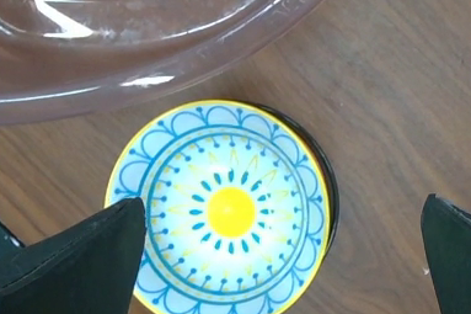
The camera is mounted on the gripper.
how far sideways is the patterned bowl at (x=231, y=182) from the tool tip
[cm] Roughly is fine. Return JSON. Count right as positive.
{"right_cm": -3}

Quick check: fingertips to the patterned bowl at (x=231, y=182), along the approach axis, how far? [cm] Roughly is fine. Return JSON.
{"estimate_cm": 9}

